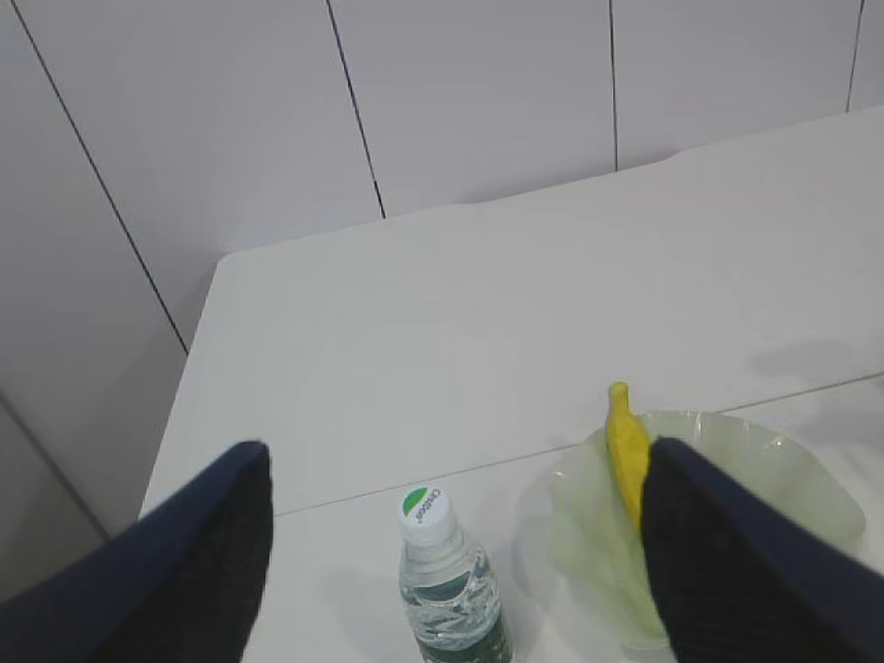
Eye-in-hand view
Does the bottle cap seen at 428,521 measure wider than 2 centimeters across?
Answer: yes
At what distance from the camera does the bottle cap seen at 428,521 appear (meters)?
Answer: Its depth is about 0.379 meters.
